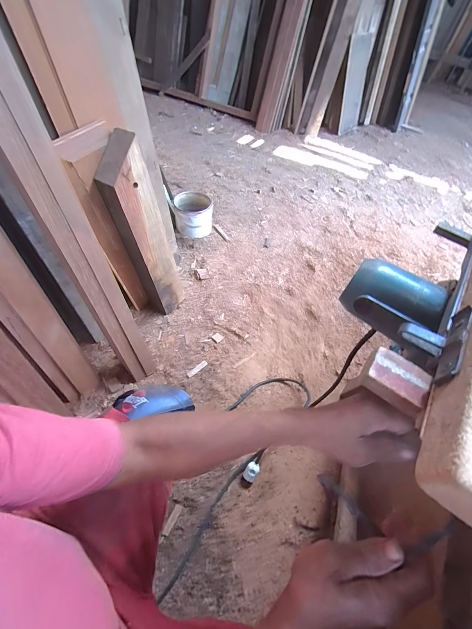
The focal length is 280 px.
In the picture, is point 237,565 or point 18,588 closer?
point 18,588

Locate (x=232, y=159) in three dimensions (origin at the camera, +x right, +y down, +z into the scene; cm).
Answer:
(-2.6, -120.7, 217.3)

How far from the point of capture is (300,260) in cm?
139.4

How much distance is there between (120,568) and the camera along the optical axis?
0.415 meters

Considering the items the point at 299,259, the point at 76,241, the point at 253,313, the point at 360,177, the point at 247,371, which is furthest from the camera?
the point at 360,177

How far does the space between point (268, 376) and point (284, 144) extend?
216.1 centimetres

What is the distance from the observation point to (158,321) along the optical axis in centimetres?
106.8

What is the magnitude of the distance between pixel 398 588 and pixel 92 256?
2.300 ft

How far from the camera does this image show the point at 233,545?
697 mm

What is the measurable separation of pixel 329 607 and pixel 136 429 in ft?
0.869

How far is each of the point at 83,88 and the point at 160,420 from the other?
0.837m

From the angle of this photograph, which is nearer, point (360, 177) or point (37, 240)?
point (37, 240)

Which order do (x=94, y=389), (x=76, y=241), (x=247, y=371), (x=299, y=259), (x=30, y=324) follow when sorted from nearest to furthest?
1. (x=76, y=241)
2. (x=30, y=324)
3. (x=94, y=389)
4. (x=247, y=371)
5. (x=299, y=259)

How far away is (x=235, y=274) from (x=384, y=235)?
92.6 centimetres

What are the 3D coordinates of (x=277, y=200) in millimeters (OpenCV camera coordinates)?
(262, -727, 1773)

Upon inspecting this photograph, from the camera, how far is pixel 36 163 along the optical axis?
18.67 inches

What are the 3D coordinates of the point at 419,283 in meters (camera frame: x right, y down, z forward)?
(0.212, -0.036, 0.323)

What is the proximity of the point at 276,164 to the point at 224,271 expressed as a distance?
1.307 m

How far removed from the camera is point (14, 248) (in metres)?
0.591

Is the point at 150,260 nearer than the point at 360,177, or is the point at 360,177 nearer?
the point at 150,260

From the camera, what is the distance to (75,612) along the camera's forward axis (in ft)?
0.862

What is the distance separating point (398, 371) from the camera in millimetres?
222

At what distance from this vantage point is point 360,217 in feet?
5.620
